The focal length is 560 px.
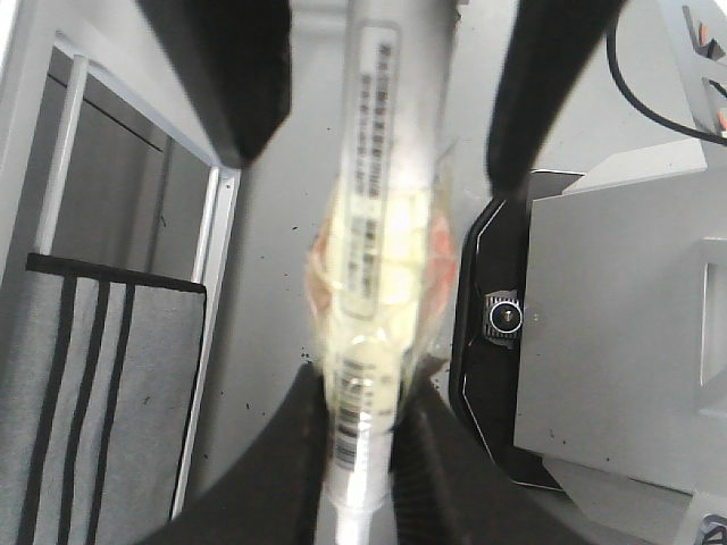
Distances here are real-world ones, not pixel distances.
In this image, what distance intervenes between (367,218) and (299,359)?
38.58 inches

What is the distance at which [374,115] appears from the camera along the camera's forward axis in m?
0.075

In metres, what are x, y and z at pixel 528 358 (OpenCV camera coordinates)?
(0.235, 0.155, 0.803)

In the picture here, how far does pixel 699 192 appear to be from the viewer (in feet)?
1.767

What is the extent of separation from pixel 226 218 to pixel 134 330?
22.9cm

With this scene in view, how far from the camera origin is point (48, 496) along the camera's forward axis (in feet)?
1.263

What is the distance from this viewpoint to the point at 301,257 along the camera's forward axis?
1.059 m

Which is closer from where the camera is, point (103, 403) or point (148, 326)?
point (103, 403)

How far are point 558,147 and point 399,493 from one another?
3.423 feet

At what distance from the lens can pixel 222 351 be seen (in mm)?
1045

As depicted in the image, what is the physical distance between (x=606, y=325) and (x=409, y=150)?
2.051ft

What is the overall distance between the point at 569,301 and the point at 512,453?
11.11 inches

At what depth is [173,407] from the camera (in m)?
0.570

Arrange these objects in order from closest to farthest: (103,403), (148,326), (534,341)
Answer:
(103,403)
(148,326)
(534,341)

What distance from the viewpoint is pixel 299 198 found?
1.077 m

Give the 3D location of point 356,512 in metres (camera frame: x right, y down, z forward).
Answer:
(-0.002, 0.051, 0.109)

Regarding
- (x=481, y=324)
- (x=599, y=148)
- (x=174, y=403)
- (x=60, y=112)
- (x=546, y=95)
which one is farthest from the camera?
(x=599, y=148)

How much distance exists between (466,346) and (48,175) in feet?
2.268

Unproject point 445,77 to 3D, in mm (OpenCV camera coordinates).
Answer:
(11, -24, 77)

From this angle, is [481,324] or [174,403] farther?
[481,324]

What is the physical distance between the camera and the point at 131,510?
0.505 meters

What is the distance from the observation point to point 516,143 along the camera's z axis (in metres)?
0.072

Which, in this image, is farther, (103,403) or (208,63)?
(103,403)
